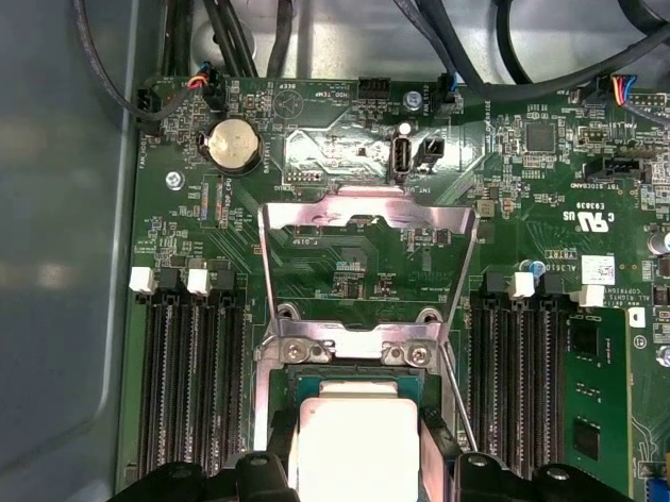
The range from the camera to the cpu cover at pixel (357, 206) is 165 millimetres.
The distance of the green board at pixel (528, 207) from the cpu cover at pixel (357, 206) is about 68 millimetres.
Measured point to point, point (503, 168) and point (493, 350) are 72 millimetres apart.
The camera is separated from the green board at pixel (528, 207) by 167 millimetres.
